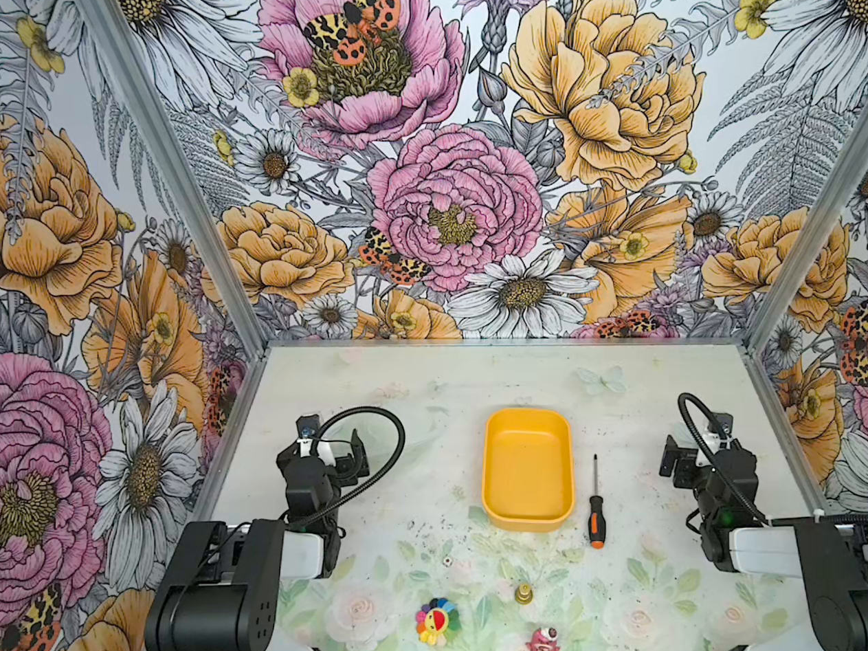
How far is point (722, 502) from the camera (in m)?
0.749
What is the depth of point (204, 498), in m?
1.032
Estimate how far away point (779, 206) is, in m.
1.016
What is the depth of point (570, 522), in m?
0.938
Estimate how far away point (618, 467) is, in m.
1.031
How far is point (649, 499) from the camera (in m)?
0.982
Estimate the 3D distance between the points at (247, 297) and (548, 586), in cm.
88.8
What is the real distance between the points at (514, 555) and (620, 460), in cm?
29.7
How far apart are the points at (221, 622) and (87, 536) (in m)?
0.444
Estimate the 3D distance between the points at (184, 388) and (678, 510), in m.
0.954
